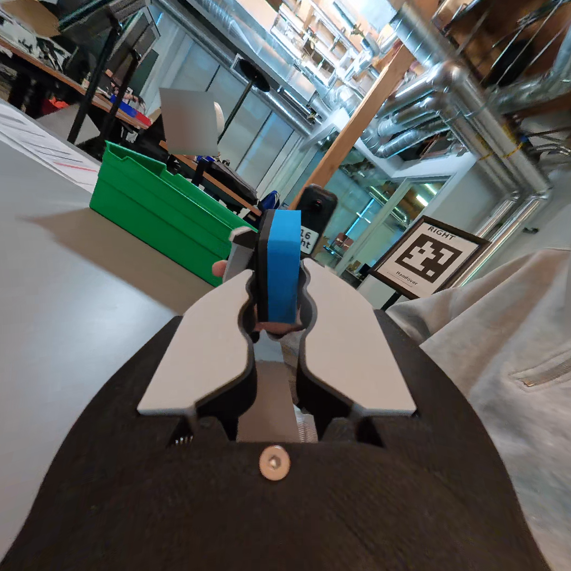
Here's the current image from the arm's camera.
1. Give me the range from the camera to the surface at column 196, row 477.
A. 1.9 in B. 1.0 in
A.
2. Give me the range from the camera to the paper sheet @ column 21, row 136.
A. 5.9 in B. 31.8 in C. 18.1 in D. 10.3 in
C.
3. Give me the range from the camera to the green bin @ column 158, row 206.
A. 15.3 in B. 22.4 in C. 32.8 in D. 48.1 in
A.
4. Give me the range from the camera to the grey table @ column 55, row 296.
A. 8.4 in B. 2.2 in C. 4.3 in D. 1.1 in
A.
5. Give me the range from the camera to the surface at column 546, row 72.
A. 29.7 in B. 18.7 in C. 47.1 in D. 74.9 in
D.
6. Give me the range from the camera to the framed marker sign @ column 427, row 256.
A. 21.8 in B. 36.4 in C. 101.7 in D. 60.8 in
B.
